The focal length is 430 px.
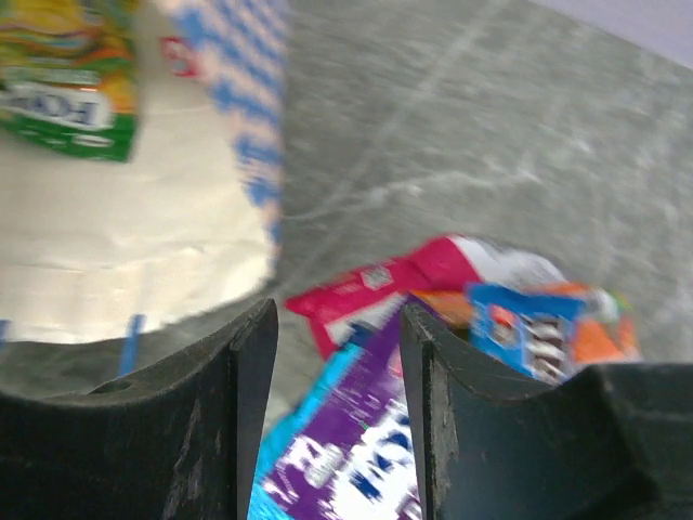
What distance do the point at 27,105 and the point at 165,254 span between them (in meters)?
0.175

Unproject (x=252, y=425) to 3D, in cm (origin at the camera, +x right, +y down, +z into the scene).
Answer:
(-2.7, 4.5, 11.3)

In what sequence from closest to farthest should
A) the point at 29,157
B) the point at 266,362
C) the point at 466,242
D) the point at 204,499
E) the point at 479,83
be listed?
the point at 204,499 → the point at 266,362 → the point at 466,242 → the point at 29,157 → the point at 479,83

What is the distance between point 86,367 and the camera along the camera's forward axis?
0.300m

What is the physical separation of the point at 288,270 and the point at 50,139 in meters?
0.213

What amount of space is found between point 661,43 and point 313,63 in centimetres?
35.9

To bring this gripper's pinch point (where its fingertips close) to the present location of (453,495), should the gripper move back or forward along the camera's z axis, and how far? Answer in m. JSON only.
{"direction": "back", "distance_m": 0.073}

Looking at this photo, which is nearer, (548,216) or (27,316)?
(27,316)

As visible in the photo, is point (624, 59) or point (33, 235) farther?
point (624, 59)

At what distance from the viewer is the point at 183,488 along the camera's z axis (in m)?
0.069

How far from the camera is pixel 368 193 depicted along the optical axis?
0.360 metres

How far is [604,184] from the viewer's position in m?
0.389

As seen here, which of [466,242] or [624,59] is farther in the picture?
[624,59]

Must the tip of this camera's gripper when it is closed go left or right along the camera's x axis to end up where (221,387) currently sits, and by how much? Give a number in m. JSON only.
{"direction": "left", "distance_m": 0.024}

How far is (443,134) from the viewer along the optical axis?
38.4cm

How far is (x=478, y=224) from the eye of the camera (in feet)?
1.194

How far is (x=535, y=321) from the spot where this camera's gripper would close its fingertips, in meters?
0.117

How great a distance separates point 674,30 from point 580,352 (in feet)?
1.279

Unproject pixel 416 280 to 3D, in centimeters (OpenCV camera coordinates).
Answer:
(4.0, 1.5, 27.6)

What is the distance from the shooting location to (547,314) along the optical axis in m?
0.220

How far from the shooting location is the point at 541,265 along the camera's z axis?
27.8 cm

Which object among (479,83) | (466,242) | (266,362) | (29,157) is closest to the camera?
(266,362)

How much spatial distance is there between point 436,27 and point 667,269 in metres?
0.310

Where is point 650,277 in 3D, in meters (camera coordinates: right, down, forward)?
(0.259, 0.018, 0.369)

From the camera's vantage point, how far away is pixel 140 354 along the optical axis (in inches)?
12.07

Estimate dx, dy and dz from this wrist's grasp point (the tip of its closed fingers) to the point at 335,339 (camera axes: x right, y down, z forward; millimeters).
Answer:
(-10, 37, 128)

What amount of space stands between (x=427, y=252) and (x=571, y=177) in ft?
0.634
